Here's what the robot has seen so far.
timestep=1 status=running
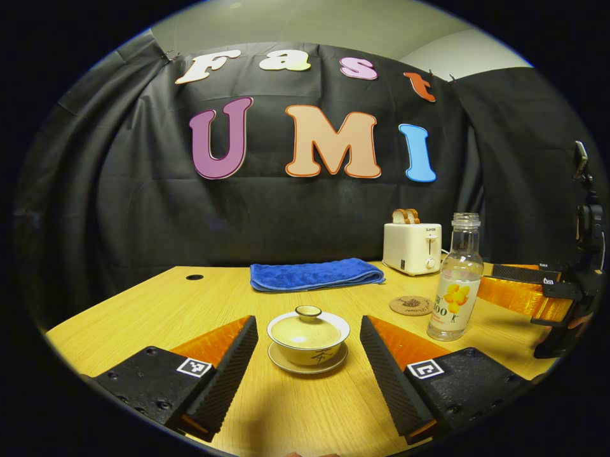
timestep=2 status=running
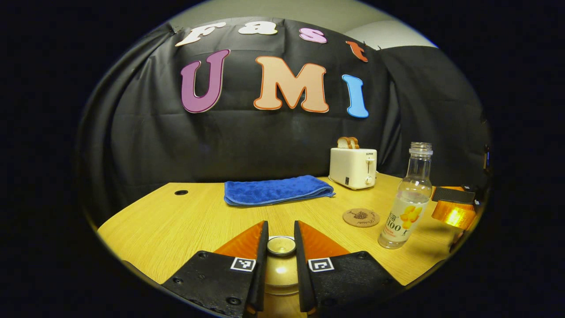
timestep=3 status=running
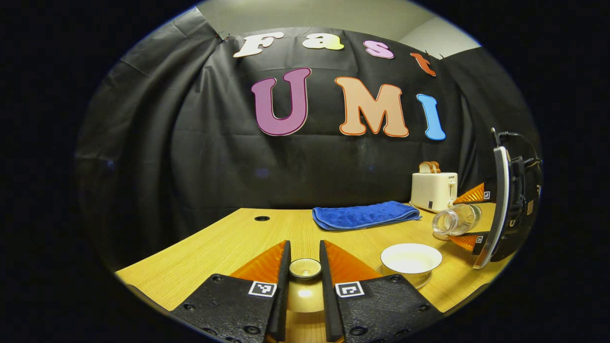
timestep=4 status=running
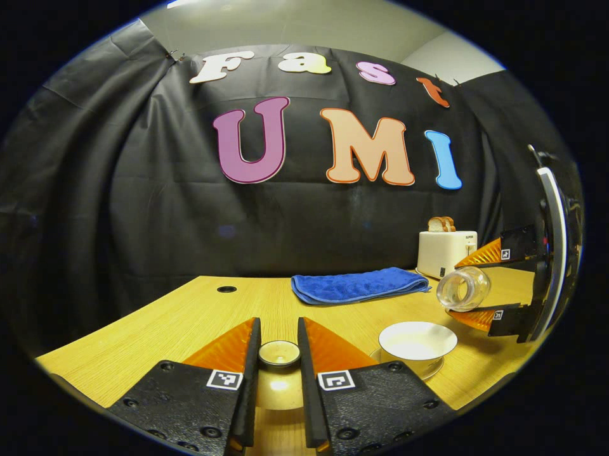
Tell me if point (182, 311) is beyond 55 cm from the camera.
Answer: No.
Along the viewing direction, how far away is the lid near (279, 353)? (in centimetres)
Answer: 9.7 cm.
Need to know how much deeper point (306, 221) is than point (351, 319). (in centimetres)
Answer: 29.8 cm.
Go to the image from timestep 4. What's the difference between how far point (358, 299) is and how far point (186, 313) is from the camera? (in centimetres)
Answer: 10.6 cm.
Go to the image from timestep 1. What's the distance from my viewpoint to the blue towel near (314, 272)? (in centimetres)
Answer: 49.8 cm.
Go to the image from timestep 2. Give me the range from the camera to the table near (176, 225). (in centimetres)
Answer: 21.6 cm.
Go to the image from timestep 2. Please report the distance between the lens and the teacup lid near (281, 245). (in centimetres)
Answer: 9.5 cm.
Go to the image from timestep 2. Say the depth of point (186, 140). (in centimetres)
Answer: 49.7 cm.
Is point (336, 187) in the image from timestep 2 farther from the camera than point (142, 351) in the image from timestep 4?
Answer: Yes.
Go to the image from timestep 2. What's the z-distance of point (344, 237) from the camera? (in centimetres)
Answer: 20.1 cm.
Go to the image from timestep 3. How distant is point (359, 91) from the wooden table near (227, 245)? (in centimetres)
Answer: 76.8 cm.
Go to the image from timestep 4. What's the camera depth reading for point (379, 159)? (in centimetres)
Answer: 61.4 cm.
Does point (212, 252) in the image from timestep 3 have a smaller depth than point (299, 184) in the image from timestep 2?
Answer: Yes.
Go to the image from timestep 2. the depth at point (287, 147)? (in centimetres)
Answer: 59.1 cm.
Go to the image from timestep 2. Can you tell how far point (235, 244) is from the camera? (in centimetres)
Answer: 8.6 cm.
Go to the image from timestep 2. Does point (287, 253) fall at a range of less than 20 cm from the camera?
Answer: Yes.
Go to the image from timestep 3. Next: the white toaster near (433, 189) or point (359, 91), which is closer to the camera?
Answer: The white toaster near (433, 189).
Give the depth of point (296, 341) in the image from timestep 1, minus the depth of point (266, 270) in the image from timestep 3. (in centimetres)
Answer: 8.1 cm.
